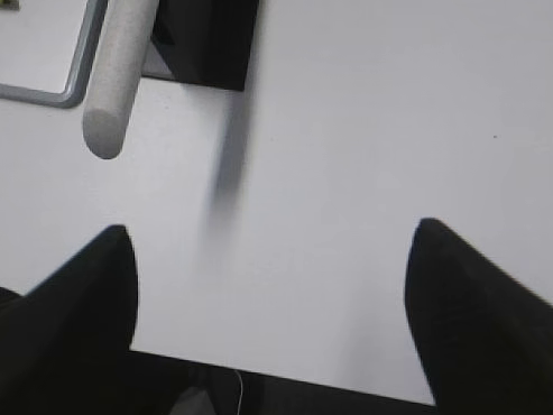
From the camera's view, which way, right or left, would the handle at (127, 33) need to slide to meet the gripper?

right

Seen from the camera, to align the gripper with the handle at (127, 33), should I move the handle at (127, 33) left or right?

right

